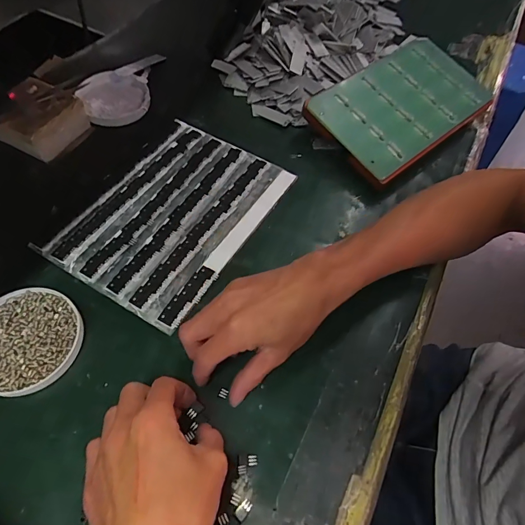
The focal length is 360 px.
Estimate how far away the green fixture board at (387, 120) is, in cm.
48.6
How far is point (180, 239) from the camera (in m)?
0.412
